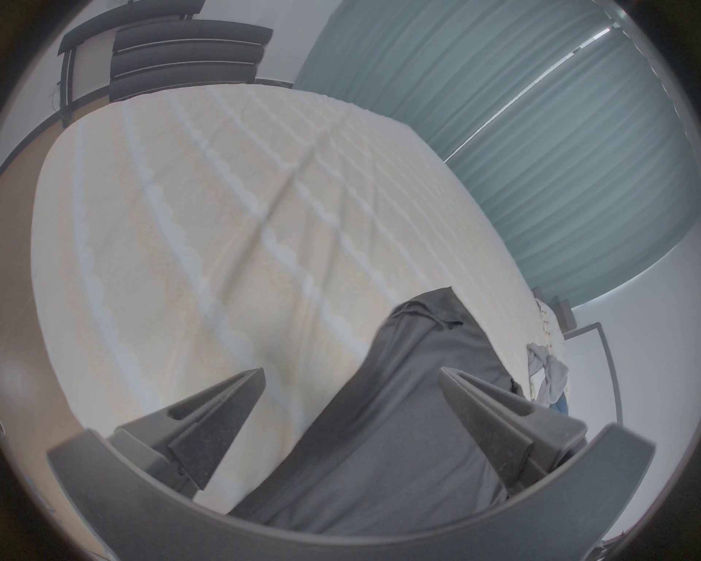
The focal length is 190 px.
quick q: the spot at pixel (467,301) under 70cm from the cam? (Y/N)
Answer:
Y
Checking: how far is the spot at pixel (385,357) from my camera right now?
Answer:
about 16.5cm
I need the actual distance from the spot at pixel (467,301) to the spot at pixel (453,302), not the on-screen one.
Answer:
about 7.4cm
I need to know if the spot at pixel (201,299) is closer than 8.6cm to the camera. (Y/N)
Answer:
N
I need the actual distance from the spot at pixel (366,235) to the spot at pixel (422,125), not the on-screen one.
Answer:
about 147.8cm
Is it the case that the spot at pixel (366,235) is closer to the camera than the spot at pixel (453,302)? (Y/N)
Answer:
Y
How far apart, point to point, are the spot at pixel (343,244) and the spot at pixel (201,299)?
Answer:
about 14.5cm
